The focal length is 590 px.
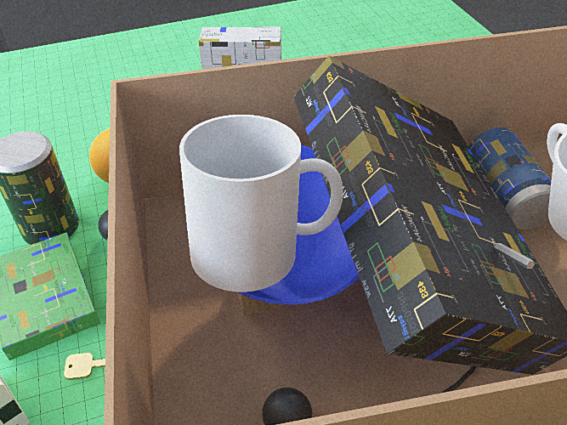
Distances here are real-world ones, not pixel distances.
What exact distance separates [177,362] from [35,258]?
20.1cm

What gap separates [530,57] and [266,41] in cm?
30.7

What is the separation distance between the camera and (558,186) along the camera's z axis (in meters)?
0.566

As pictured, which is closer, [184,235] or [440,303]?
[440,303]

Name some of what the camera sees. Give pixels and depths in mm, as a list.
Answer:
- can (32,186): 604 mm
- box (429,231): 466 mm

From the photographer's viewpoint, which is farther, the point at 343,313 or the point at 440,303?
the point at 343,313

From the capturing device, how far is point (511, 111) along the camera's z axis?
2.430 ft

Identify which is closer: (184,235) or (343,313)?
(343,313)

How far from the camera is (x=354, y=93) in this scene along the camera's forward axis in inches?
21.75

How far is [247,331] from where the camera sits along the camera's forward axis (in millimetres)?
587

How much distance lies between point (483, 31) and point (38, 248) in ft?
2.590

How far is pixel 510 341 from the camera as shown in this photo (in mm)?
468

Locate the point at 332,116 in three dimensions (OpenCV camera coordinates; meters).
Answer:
(0.046, -0.089, 0.548)

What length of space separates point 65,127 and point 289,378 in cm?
50.2

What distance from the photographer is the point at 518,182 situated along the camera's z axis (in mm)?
646

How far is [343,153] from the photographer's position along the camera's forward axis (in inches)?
20.62

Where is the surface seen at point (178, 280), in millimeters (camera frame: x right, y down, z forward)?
(-114, 73, 633)

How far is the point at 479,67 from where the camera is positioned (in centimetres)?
68.2
